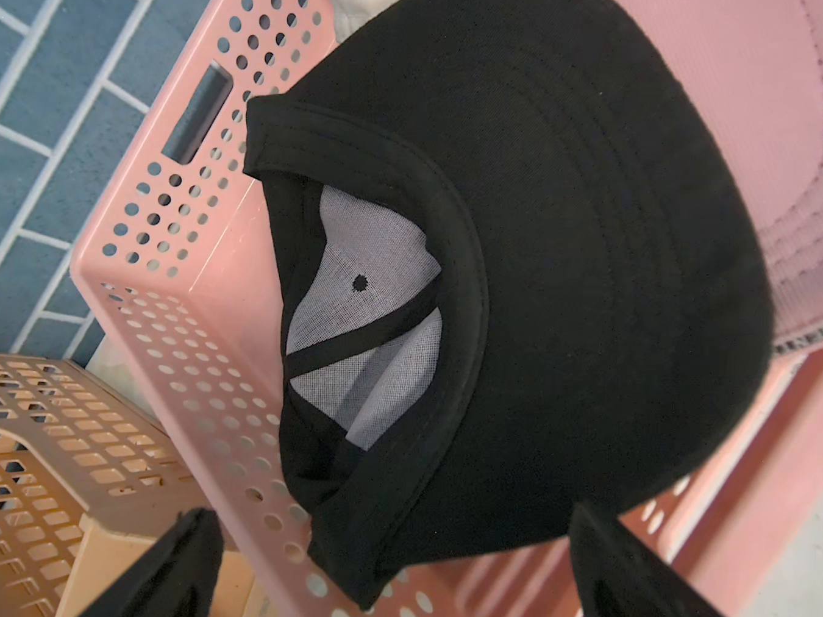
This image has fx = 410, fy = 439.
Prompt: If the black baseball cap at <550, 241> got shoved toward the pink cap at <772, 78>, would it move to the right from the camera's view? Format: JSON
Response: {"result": "yes"}

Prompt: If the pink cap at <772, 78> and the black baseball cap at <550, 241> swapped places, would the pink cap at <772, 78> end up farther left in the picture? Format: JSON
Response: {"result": "yes"}

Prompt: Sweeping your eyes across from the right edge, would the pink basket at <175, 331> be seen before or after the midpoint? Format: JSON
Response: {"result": "after"}

